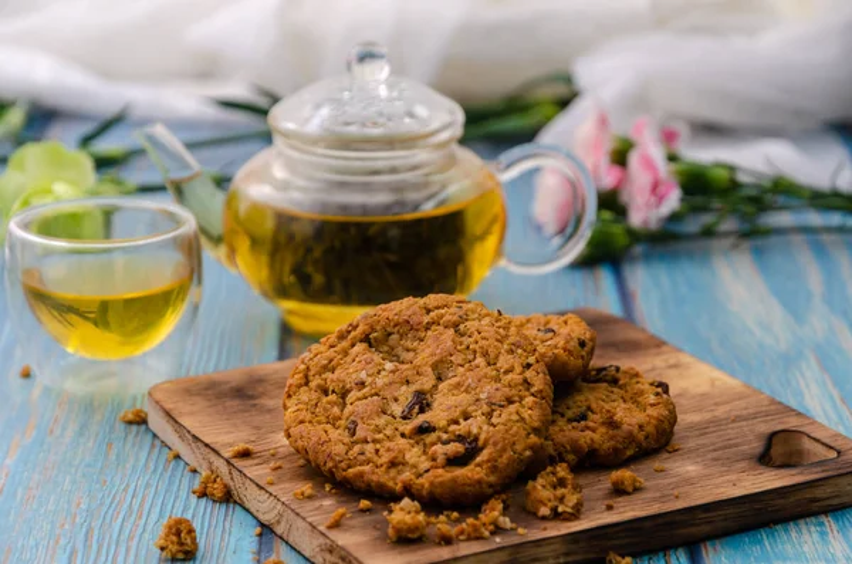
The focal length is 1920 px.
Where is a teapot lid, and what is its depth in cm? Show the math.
Location: (368, 110)
Edges: (270, 110), (462, 110)
Apparent span = 462 - 270 = 192 px
Actual span: about 6.9 cm
Distance = focal length * actual span / apparent span = 1920 * 6.9 / 192 = 69.0 cm
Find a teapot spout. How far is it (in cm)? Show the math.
Location: (189, 186)
Edges: (151, 125), (232, 267)
Apparent span = sqrt((232 - 151)^2 + (267 - 125)^2) = 163 px
Actual span: about 6.3 cm
Distance = focal length * actual span / apparent span = 1920 * 6.3 / 163 = 74.2 cm
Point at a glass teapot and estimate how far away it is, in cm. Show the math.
Location: (365, 196)
Edges: (178, 201), (595, 196)
Apparent span = sqrt((595 - 178)^2 + (201 - 196)^2) = 417 px
Actual span: about 15.1 cm
Distance = focal length * actual span / apparent span = 1920 * 15.1 / 417 = 69.5 cm
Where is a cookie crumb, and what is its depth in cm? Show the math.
Location: (554, 495)
Edges: (524, 496), (581, 493)
Apparent span = sqrt((581 - 524)^2 + (496 - 493)^2) = 57 px
Actual span: about 1.7 cm
Distance = focal length * actual span / apparent span = 1920 * 1.7 / 57 = 57.3 cm
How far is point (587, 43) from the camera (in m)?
1.02
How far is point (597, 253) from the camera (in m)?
0.81
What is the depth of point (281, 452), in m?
0.60
